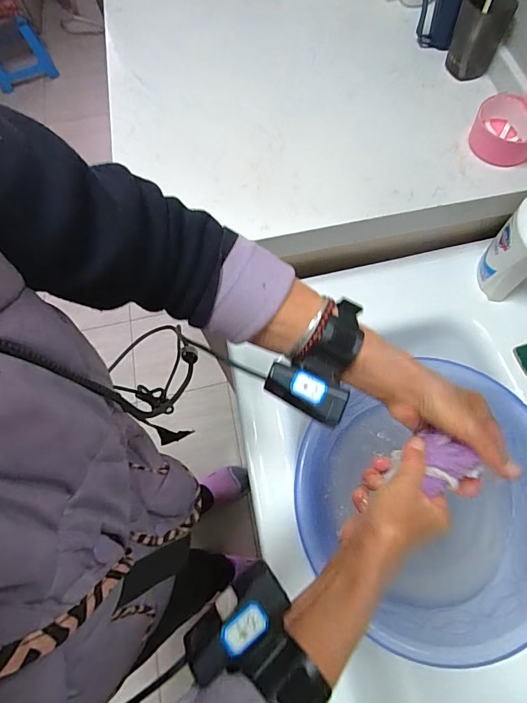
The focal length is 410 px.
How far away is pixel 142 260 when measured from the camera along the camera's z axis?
0.26 m

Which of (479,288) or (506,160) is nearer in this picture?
(506,160)

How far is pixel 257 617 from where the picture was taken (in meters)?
0.28

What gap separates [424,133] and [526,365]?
0.36 metres

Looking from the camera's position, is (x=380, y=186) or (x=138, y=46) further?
(x=138, y=46)

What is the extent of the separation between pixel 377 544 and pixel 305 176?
1.442ft

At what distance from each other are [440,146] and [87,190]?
51.1 cm

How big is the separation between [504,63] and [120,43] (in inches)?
24.24

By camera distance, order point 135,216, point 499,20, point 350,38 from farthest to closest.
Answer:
point 350,38 > point 499,20 > point 135,216

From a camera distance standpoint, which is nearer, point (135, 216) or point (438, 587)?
point (135, 216)

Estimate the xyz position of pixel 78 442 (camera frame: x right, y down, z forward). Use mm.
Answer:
(-93, 45, 219)

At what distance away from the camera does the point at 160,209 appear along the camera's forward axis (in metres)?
0.28

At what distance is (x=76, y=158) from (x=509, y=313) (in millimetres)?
586

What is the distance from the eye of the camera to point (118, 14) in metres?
0.69

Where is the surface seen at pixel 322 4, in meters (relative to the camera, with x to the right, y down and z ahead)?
(0.105, -0.622, 0.678)

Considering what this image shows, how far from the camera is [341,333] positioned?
0.33 m

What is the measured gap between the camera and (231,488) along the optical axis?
3.979 ft

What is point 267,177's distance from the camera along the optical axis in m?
0.53

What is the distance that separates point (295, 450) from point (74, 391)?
0.40m

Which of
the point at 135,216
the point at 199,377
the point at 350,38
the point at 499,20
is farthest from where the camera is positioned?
the point at 199,377

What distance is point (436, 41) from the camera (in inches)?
23.63

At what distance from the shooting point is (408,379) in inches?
13.72

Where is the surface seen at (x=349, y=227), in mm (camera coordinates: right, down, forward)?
(112, -161, 510)
